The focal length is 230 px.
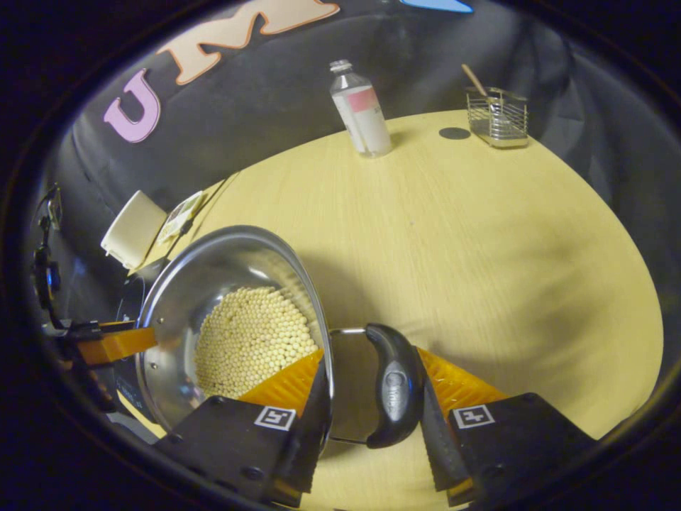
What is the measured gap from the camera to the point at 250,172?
1.576 ft

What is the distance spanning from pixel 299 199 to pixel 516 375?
349 mm

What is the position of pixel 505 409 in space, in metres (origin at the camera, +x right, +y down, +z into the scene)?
(0.057, 0.064, 0.047)

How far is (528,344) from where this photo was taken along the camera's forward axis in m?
0.117

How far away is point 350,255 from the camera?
0.230m

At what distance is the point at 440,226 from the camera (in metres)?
0.210

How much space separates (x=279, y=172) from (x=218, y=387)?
41.2cm

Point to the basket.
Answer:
[498,117]

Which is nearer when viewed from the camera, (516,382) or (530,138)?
(516,382)

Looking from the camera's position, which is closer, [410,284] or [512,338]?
[512,338]

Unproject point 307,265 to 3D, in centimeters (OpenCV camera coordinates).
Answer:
(-3.6, 1.2, 24.4)

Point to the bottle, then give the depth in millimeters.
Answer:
(361, 111), 254 millimeters

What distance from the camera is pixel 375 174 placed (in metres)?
0.296

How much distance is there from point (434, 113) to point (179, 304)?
595mm

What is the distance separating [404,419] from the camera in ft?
0.245

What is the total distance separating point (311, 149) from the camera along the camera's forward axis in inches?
16.92

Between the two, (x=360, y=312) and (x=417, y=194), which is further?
(x=417, y=194)

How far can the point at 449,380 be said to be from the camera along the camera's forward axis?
87 mm

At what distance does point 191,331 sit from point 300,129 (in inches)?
18.78
